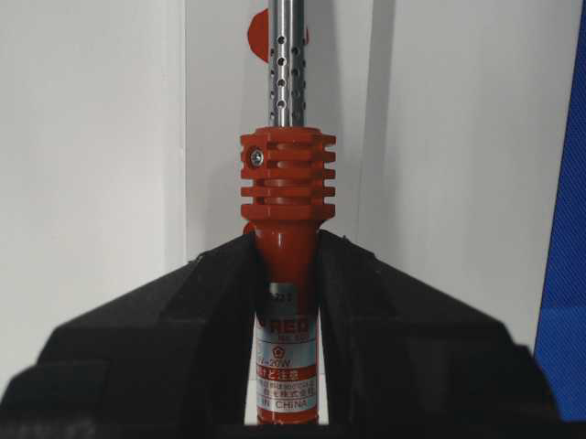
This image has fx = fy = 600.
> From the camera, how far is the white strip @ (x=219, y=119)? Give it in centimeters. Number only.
18.1
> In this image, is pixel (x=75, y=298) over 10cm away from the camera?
yes
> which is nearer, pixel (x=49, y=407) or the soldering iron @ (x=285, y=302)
pixel (x=49, y=407)
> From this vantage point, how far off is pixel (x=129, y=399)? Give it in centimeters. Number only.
6.7
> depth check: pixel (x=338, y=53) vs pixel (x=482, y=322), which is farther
pixel (x=338, y=53)
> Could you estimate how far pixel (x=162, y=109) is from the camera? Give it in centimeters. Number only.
19.6
